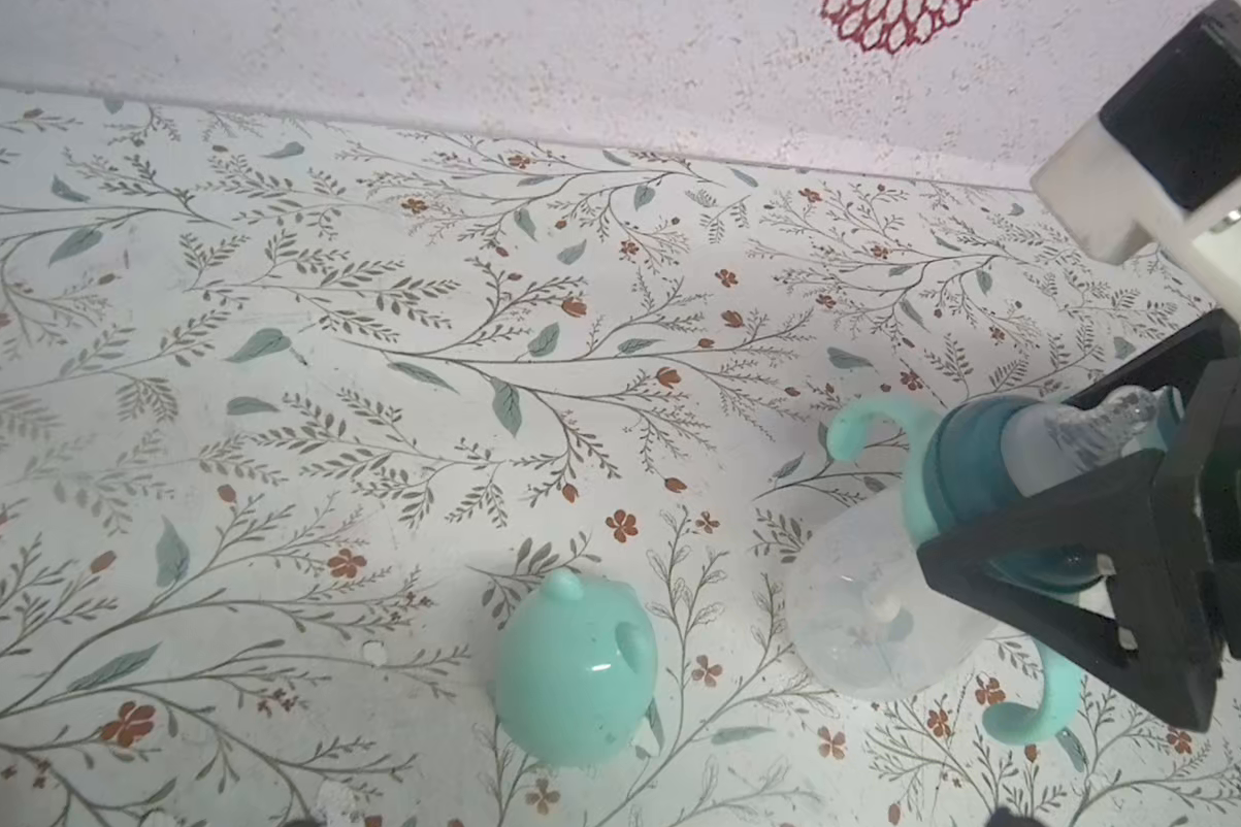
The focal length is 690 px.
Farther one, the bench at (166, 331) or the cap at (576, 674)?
bench
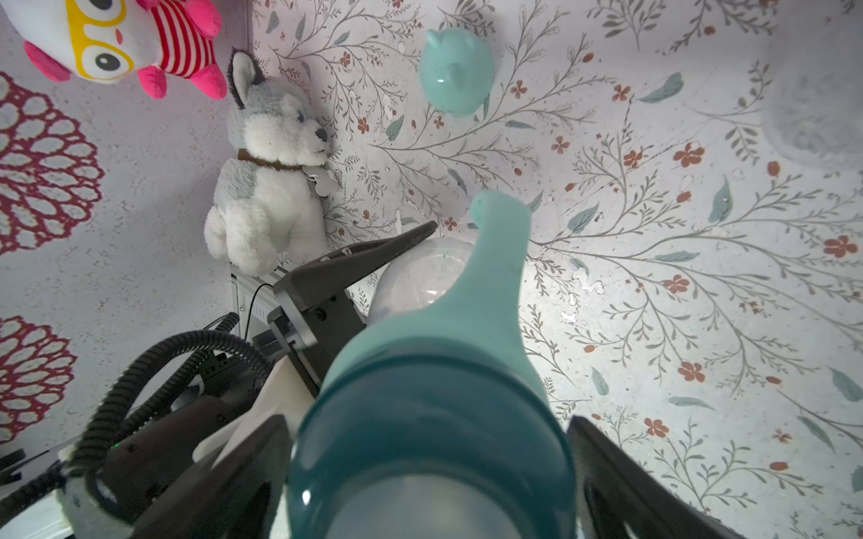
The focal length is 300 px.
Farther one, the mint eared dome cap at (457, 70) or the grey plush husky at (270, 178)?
grey plush husky
